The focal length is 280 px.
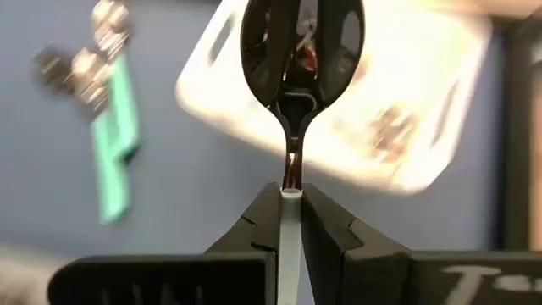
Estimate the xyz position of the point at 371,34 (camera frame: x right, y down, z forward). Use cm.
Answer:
(9.3, -10.7, 24.9)

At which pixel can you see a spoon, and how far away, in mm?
[301, 38], 75 mm

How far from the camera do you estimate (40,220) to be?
27.9 centimetres

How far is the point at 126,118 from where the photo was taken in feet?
0.938

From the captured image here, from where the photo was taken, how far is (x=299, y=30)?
0.074 meters

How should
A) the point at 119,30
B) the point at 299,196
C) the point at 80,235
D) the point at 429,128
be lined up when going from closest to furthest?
the point at 299,196 < the point at 429,128 < the point at 80,235 < the point at 119,30

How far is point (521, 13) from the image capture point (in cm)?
26.1

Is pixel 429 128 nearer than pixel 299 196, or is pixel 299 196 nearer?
pixel 299 196

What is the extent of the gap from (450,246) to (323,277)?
217 mm

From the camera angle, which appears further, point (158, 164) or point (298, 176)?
point (158, 164)

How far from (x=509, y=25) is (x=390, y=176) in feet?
0.708

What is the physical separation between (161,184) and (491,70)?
0.342m

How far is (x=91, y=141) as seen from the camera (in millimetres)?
297

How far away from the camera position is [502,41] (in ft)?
0.877

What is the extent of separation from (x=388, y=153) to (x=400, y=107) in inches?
2.01

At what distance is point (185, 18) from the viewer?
1.075 feet

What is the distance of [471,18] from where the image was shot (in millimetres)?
271

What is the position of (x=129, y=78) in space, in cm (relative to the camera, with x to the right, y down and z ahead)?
(-16.1, -8.4, 31.3)
